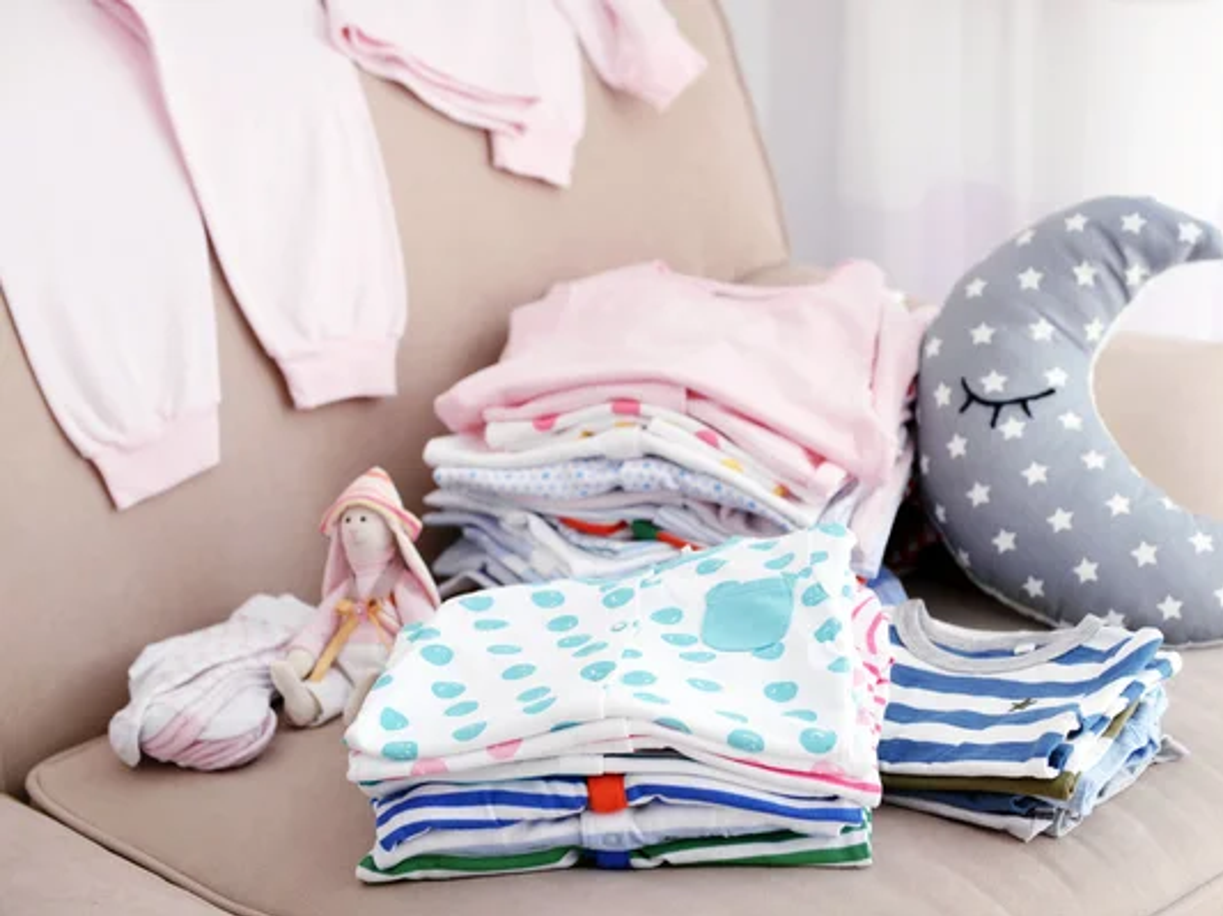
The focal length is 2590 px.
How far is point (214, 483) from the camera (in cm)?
153.5
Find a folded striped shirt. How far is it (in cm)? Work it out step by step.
Location: (645, 857)
Edge pixels: (356, 871), (866, 848)
Span in pixels = sqrt((866 - 356)^2 + (871 - 848)^2) = 511 px
True span ≈ 25.2 cm
Depth = focal length * true span / span in pixels = 2590 * 25.2 / 511 = 127.7 cm
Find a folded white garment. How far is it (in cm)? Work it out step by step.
Location: (650, 669)
Edge pixels: (365, 705), (884, 646)
Span in pixels = sqrt((884 - 365)^2 + (705 - 646)^2) = 522 px
True span ≈ 26.6 cm
Depth = focal length * true span / span in pixels = 2590 * 26.6 / 522 = 132.0 cm
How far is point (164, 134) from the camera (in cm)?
151.4
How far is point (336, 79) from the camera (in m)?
1.613
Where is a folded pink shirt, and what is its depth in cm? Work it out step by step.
Location: (717, 354)
Edge pixels: (441, 396), (914, 368)
Span in pixels = sqrt((914 - 441)^2 + (396 - 368)^2) = 474 px
True span ≈ 29.4 cm
Depth = focal length * true span / span in pixels = 2590 * 29.4 / 474 = 160.6 cm
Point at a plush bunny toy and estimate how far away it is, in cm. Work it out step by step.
Location: (356, 604)
Edge pixels: (313, 726), (395, 487)
Span in pixels = sqrt((395 - 313)^2 + (726 - 487)^2) = 253 px
True span ≈ 14.5 cm
Depth = focal length * true span / span in pixels = 2590 * 14.5 / 253 = 148.4 cm
